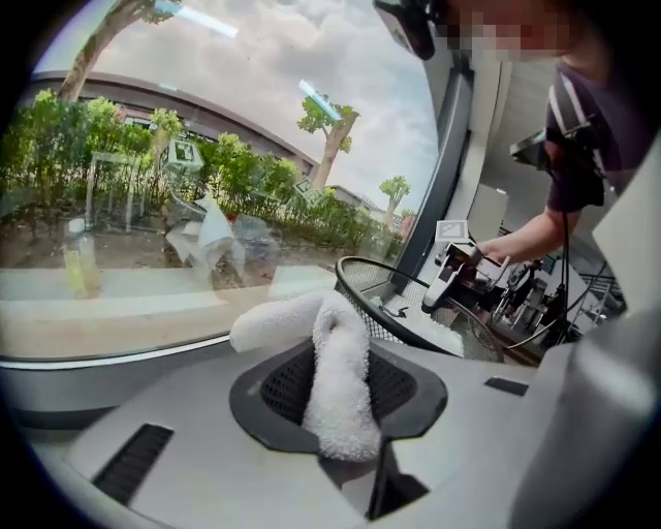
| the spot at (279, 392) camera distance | 67 millimeters |
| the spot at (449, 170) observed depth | 788 millimeters |
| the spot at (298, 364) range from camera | 83 millimeters |
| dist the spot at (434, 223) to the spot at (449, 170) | 379 millimeters |
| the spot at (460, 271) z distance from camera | 235 millimeters |
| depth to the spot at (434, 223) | 882 millimeters |
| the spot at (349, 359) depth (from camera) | 86 millimeters |
